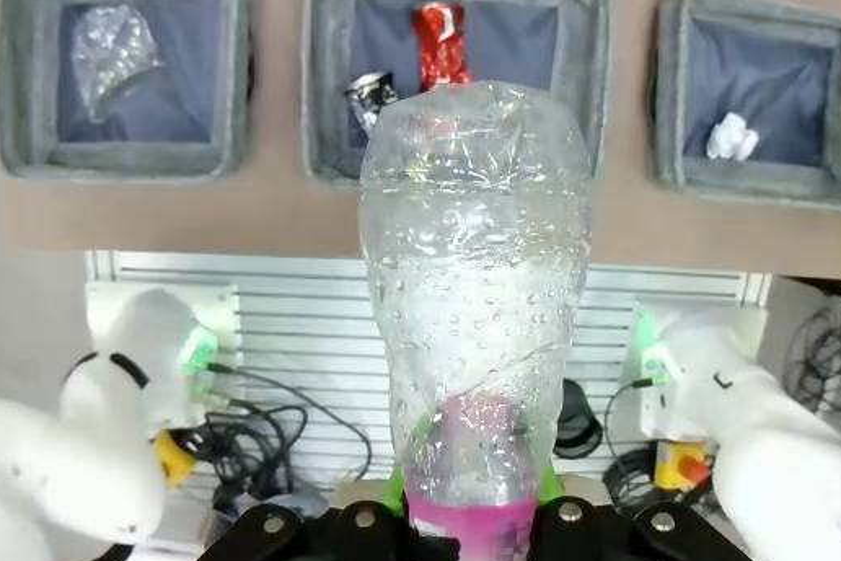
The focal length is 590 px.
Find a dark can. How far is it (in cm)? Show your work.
Position in the image: (372, 92)
Edge pixels: (354, 115), (389, 72)
Apparent size = sqrt((389 - 354)**2 + (115 - 72)**2) = 55 px
True size ~ 5.4 cm
Distance from the camera = focal length * true size / apparent size = 590 * 5.4 / 55 = 57.9 cm
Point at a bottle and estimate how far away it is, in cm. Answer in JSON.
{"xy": [476, 170], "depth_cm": 9.9}
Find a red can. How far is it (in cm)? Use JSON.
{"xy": [437, 22], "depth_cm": 51.7}
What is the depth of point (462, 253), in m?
0.099
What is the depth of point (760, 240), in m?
0.672
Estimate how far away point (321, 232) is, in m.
0.641
